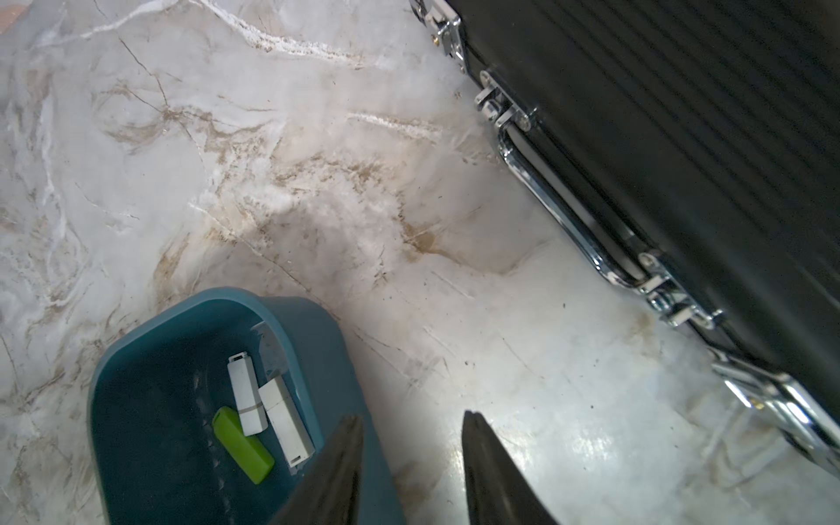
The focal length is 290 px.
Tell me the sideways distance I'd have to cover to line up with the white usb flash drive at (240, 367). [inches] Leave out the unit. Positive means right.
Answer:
-5.1
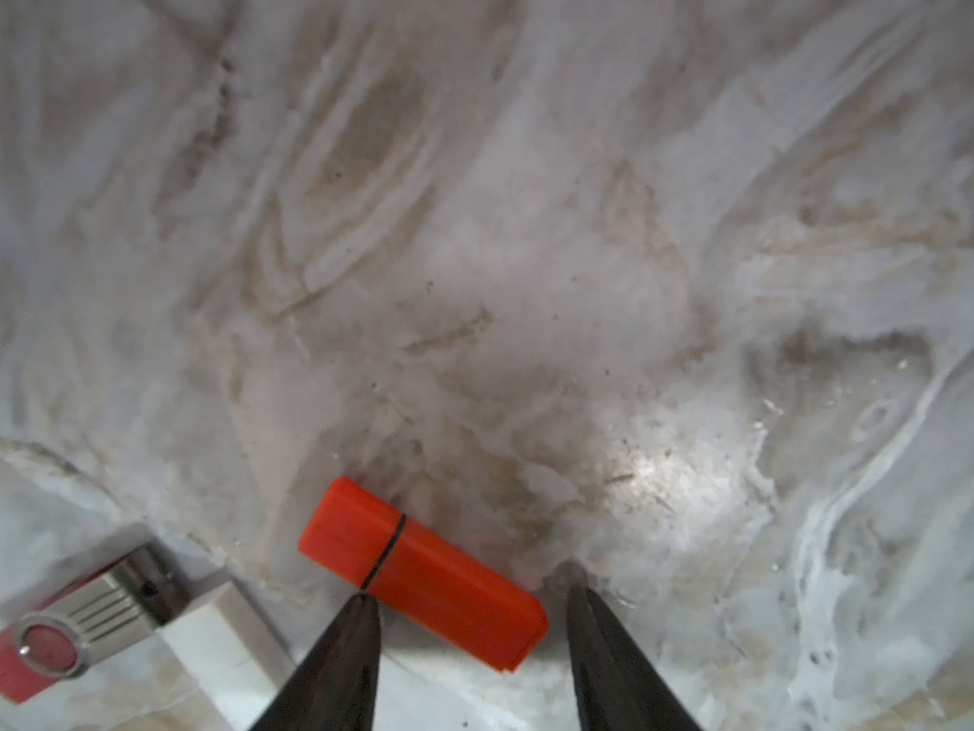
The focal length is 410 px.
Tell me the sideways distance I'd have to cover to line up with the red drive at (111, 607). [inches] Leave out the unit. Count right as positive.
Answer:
-3.2
